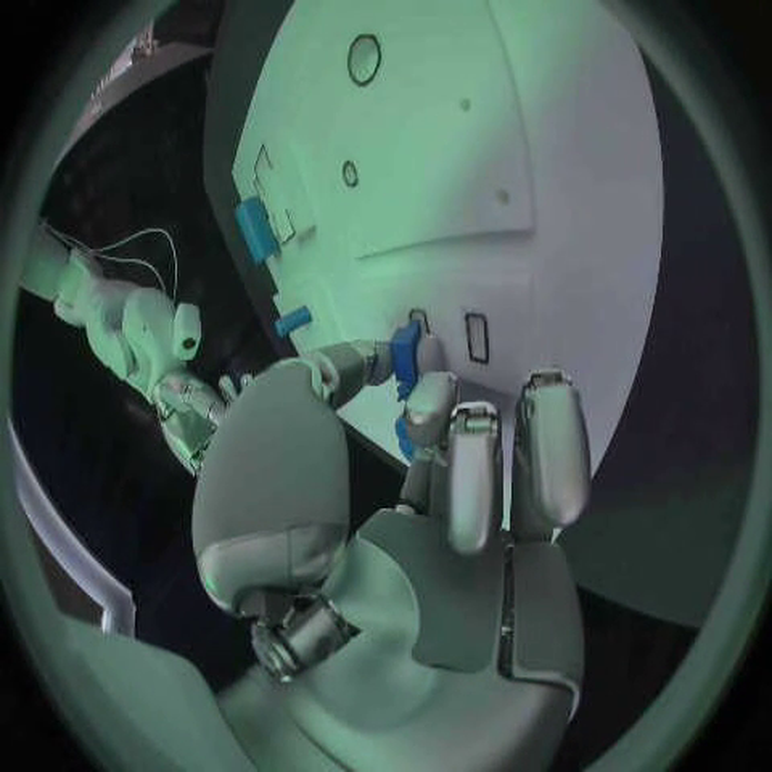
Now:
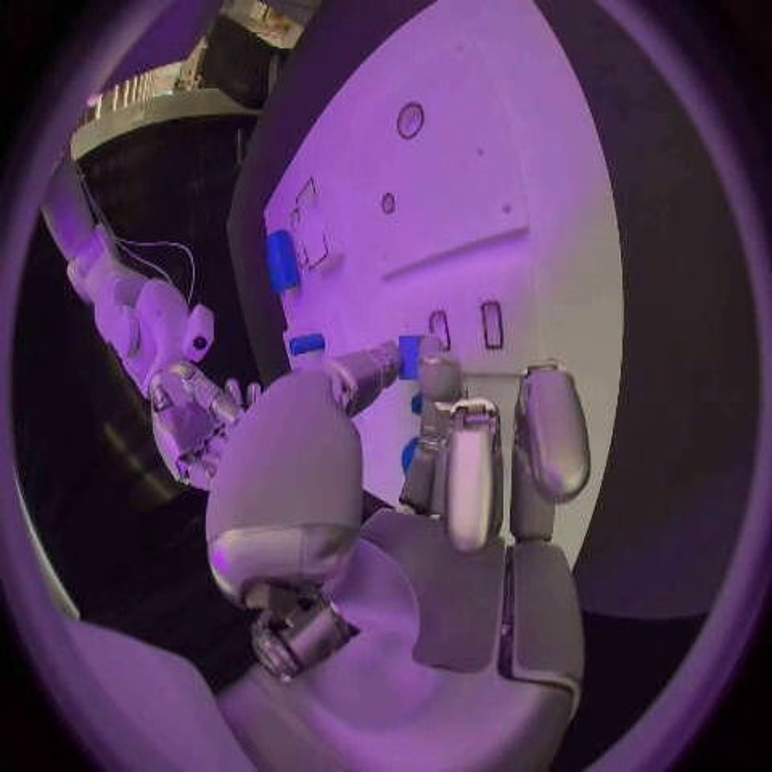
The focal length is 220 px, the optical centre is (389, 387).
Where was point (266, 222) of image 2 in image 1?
[236, 186]
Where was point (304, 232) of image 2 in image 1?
[271, 202]
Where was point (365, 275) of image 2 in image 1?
[339, 254]
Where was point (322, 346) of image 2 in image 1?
[309, 320]
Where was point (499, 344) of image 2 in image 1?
[486, 360]
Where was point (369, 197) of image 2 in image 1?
[328, 163]
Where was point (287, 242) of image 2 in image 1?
[257, 210]
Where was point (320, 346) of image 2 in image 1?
[308, 320]
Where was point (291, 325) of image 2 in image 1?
[280, 292]
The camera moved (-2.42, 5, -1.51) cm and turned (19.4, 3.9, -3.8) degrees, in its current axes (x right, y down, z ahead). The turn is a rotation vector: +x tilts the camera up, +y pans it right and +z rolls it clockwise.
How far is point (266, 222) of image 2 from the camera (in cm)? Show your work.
In image 1: (236, 186)
Lens distortion: too large to triangulate
Estimated depth ≈ 28.8 cm
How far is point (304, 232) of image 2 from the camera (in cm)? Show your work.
In image 1: (271, 202)
Lens distortion: too large to triangulate
Estimated depth ≈ 21.2 cm
